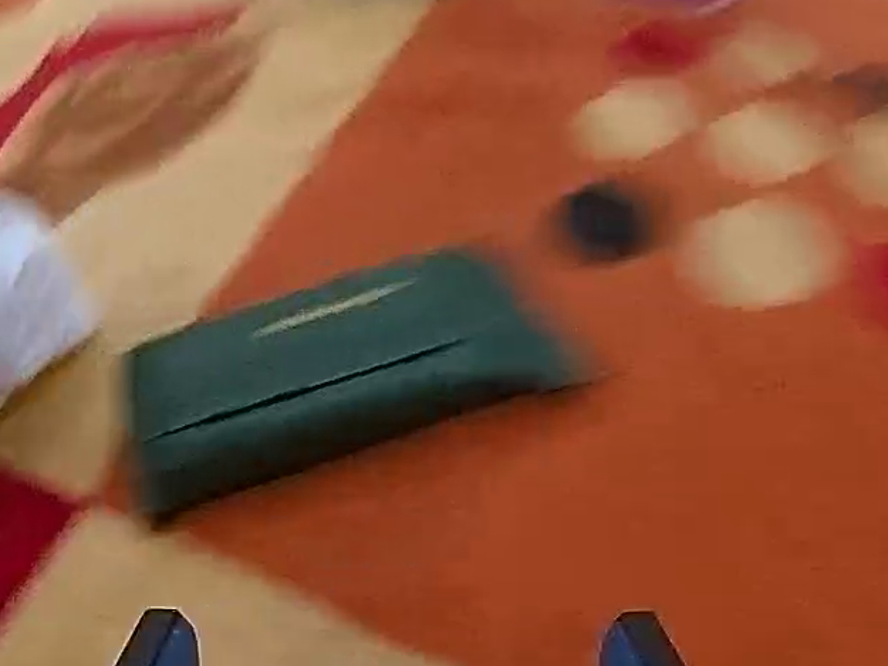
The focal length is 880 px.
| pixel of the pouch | (337,358) |
